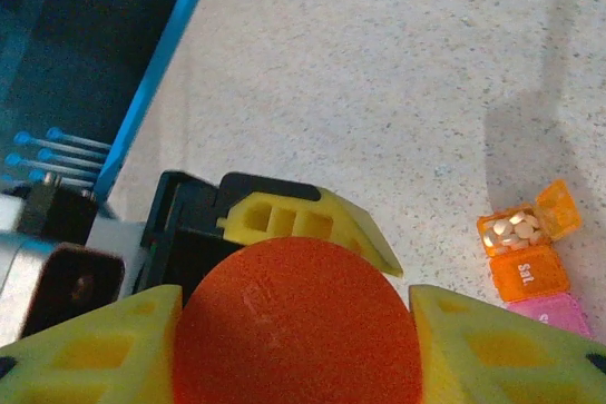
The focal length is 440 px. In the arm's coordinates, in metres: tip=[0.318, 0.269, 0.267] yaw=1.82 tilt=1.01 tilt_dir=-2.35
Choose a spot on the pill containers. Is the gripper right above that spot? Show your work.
Pill containers: pixel (533, 268)
Going straight down, the gripper lands at: (297, 309)
Gap right in the picture ≈ 0.001 m
Gap up in the picture ≈ 0.023 m
Picture right, in the arm's axes = (cos(yaw), sin(yaw)) = (cos(1.82), sin(1.82)) = (-0.247, 0.969)
Picture up, in the arm's axes = (-sin(yaw), cos(yaw)) = (-0.969, -0.247)
Move = gap right × picture right + gap up × picture up = 0.001 × (-0.247, 0.969) + 0.023 × (-0.969, -0.247) = (-0.023, -0.005) m
Target = tip + move = (0.318, 0.269) + (-0.023, -0.005) = (0.295, 0.264) m
Distance to move = √((-0.023)² + (-0.005)²) = 0.024 m
Lined up (within 0.02 m)? 0.024 ≥ 0.02, so no
